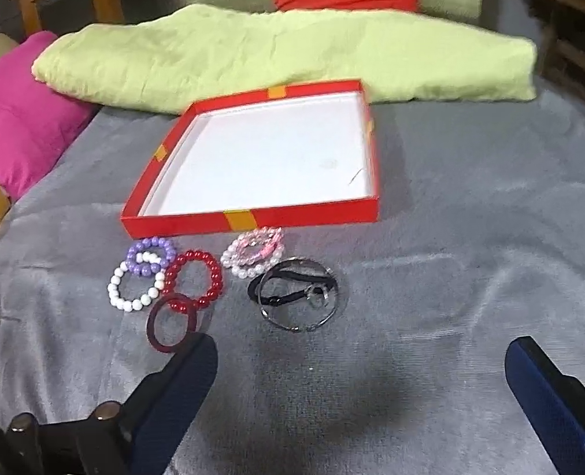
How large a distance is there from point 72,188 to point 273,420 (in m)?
0.459

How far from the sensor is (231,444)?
0.682 feet

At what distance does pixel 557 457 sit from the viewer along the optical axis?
5.7cm

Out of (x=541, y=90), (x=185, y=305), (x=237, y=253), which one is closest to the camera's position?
(x=185, y=305)

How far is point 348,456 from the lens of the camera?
19.2cm

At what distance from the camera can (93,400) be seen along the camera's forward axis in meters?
0.243

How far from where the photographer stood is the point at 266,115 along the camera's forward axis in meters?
0.491

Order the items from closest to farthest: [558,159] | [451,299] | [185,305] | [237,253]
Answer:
1. [451,299]
2. [185,305]
3. [237,253]
4. [558,159]

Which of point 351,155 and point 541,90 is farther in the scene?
point 541,90

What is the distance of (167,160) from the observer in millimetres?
448

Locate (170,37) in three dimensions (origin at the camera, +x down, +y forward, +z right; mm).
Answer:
(-397, 611, -267)

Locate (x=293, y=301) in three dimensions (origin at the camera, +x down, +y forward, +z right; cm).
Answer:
(5.0, 27.5, 0.0)

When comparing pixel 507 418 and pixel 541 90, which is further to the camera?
pixel 541 90

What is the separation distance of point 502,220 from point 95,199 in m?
0.493

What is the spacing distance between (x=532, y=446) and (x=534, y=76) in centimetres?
64.1

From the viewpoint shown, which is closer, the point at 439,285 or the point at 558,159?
the point at 439,285

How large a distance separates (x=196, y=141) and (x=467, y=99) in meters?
0.410

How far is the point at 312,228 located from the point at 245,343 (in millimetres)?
124

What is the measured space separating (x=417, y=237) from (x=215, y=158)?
26.8 cm

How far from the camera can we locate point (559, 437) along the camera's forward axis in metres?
0.059

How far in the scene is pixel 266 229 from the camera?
329 mm

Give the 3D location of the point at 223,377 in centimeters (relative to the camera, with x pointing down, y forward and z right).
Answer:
(10.0, 24.0, -5.3)

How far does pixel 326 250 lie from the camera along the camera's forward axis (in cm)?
30.5
